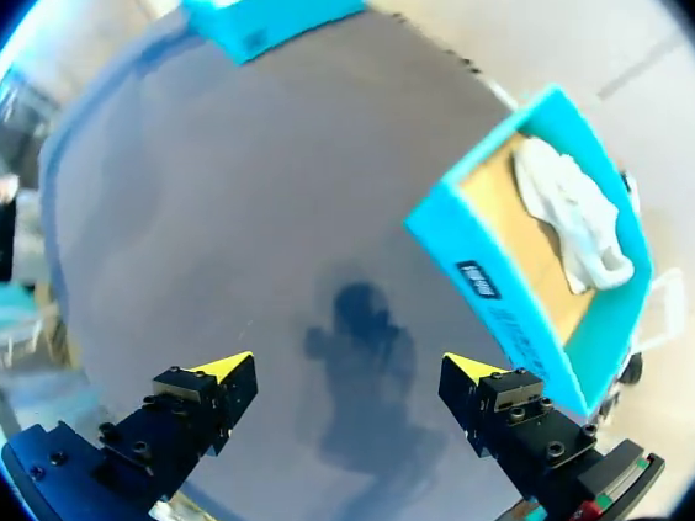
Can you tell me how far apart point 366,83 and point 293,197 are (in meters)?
0.23

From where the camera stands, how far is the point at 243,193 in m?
0.33

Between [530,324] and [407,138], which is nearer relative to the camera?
[530,324]

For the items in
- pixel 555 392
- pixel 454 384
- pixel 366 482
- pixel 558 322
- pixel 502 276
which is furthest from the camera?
pixel 558 322

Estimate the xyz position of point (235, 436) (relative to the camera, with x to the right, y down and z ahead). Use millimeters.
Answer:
(-168, 263, 296)

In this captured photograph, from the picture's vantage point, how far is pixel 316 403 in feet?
1.01

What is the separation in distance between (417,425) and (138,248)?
504mm

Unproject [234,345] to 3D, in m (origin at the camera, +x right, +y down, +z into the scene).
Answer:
(-0.151, 0.113, 0.310)

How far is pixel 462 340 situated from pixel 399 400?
0.12 m

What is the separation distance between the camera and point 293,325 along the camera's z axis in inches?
12.44

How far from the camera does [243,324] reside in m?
0.31

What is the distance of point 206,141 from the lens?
0.33 m

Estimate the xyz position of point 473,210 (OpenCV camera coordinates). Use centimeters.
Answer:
(10.2, -4.1, 19.0)

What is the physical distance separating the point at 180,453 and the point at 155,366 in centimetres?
38.3

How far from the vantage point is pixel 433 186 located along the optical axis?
0.34 meters

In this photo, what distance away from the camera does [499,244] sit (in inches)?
7.45

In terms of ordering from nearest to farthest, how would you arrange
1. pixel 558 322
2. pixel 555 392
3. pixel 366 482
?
pixel 555 392 < pixel 366 482 < pixel 558 322

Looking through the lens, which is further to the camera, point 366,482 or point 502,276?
point 366,482

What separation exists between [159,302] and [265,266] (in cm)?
18.4

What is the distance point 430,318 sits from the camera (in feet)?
1.06

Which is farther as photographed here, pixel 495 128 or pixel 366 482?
pixel 495 128

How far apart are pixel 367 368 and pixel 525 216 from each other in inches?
13.05

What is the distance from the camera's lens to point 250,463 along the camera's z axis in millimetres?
292
